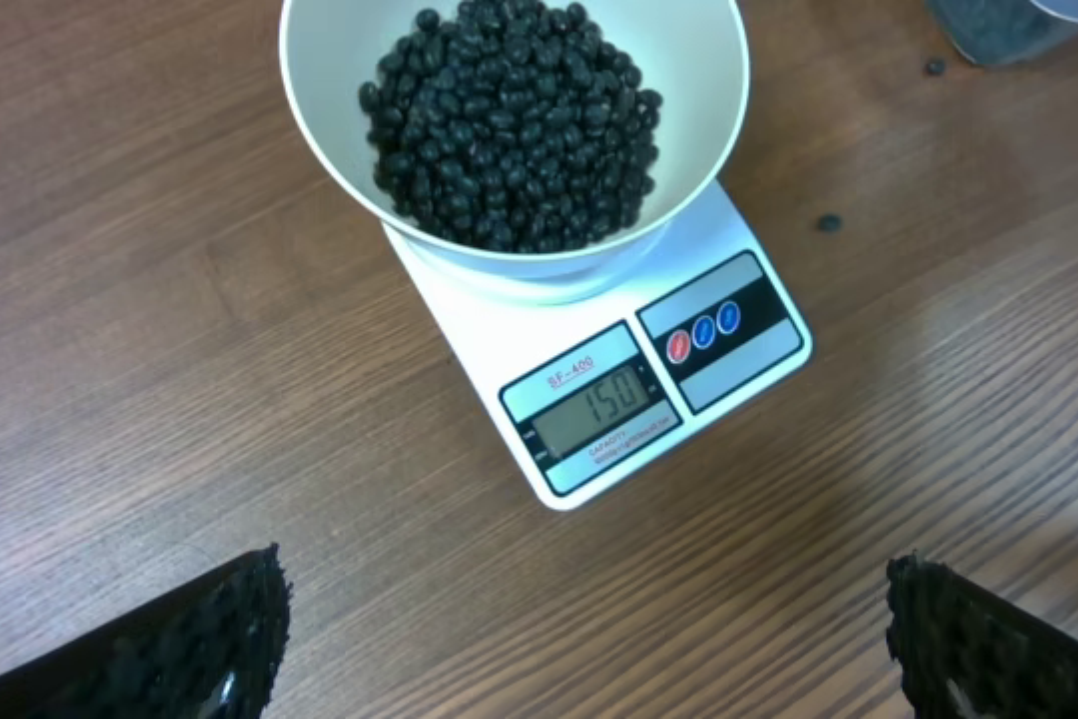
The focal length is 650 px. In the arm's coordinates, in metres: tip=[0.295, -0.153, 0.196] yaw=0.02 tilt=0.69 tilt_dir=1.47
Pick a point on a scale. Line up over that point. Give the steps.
Scale: at (615, 356)
Going straight down, the gripper lands at: (553, 537)
Gap right in the image ~ 0.026 m
Gap up in the image ~ 0.081 m
Image right, in the arm's axes = (cos(yaw), sin(yaw)) = (cos(0.02), sin(0.02)) = (1.000, 0.020)
Image up, in the arm's axes = (-sin(yaw), cos(yaw)) = (-0.020, 1.000)
Move = gap right * image right + gap up * image up = 0.026 * (1.000, 0.020) + 0.081 * (-0.020, 1.000) = (0.024, 0.082) m
Goal = tip + move = (0.295, -0.153) + (0.024, 0.082) = (0.319, -0.071) m
Distance to move = sqrt(0.024**2 + 0.082**2) = 0.085 m
Lined up to begin with (within 0.02 m)? 0.085 >= 0.02, so no
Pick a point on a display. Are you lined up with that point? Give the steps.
Display: at (611, 400)
Going straight down, the gripper lands at: (553, 537)
Gap right in the image ~ 0.024 m
Gap up in the image ~ 0.061 m
Image right, in the arm's axes = (cos(yaw), sin(yaw)) = (cos(0.02), sin(0.02)) = (1.000, 0.020)
Image up, in the arm's axes = (-sin(yaw), cos(yaw)) = (-0.020, 1.000)
Move = gap right * image right + gap up * image up = 0.024 * (1.000, 0.020) + 0.061 * (-0.020, 1.000) = (0.023, 0.061) m
Goal = tip + move = (0.295, -0.153) + (0.023, 0.061) = (0.318, -0.092) m
Distance to move = sqrt(0.023**2 + 0.061**2) = 0.065 m
Lined up (within 0.02 m)? 0.065 >= 0.02, so no
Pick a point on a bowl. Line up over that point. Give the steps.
Bowl: at (683, 38)
Going straight down, the gripper lands at: (553, 537)
Gap right in the image ~ 0.047 m
Gap up in the image ~ 0.207 m
Image right, in the arm's axes = (cos(yaw), sin(yaw)) = (cos(0.02), sin(0.02)) = (1.000, 0.020)
Image up, in the arm's axes = (-sin(yaw), cos(yaw)) = (-0.020, 1.000)
Move = gap right * image right + gap up * image up = 0.047 * (1.000, 0.020) + 0.207 * (-0.020, 1.000) = (0.043, 0.208) m
Goal = tip + move = (0.295, -0.153) + (0.043, 0.208) = (0.338, 0.055) m
Distance to move = sqrt(0.043**2 + 0.208**2) = 0.212 m
Lined up to begin with (within 0.02 m)? 0.212 >= 0.02, so no
